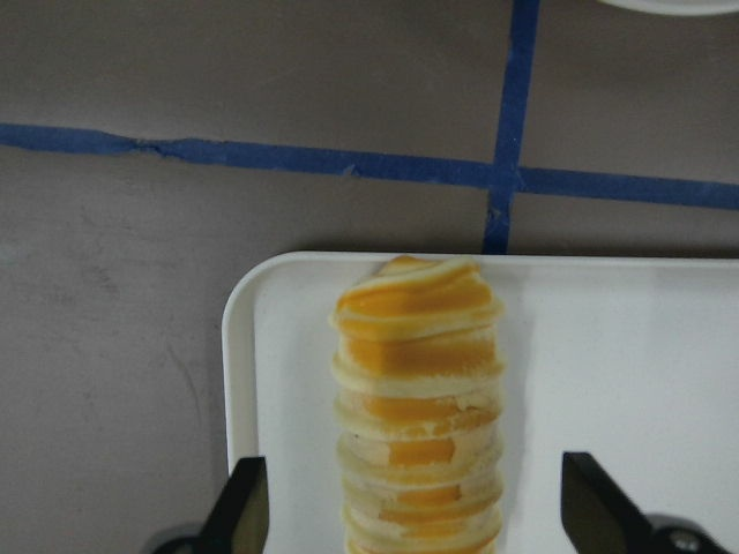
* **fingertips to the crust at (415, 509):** 4 mm to the right; 33 mm down; 36 mm forward
